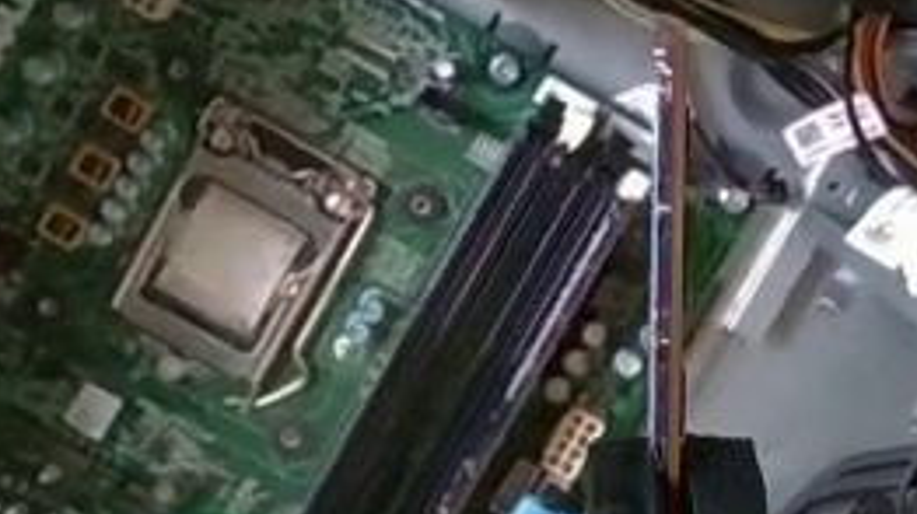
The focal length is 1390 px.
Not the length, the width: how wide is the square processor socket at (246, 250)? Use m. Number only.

0.051

